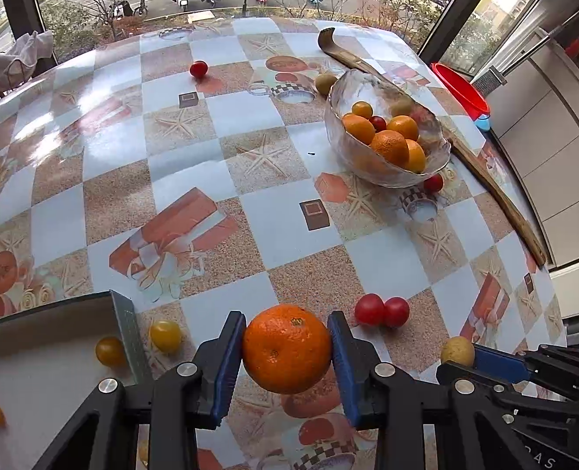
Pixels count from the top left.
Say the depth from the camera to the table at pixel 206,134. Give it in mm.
225
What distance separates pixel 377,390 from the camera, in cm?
6.7
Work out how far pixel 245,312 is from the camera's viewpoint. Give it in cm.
17.8
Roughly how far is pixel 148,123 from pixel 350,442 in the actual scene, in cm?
32.7
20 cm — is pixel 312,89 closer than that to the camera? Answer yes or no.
no
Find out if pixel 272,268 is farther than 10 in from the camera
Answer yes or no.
no
